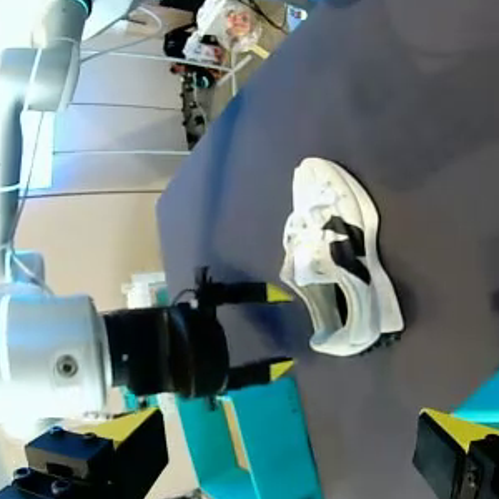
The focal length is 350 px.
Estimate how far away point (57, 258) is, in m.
1.890
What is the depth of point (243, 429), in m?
0.573
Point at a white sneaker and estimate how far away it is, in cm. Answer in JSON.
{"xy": [333, 270], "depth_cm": 41.7}
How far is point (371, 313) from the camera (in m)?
0.434
